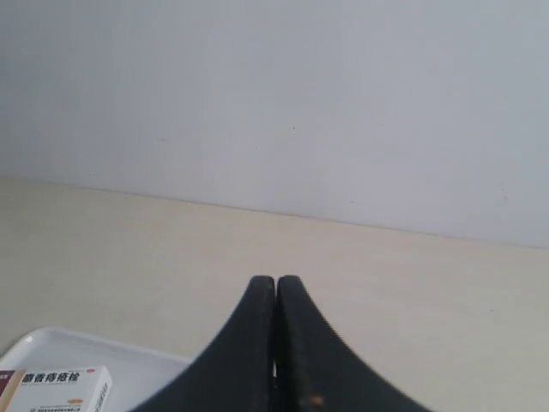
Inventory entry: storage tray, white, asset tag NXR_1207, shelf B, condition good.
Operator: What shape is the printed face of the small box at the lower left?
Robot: Roughly rectangular
Operator: Depth-wise, which is further back, point (45, 312) or point (111, 222)?
Robot: point (111, 222)
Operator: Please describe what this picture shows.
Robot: Dark gripper fingers point over a pale tan table, with a white tray holding a small medicine-style box at the lower left and a plain pale wall behind.
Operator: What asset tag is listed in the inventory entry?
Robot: The asset tag listed is NXR_1207.
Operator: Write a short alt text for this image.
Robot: A gripper above a tan surface beside a white tray with a small printed box in it.
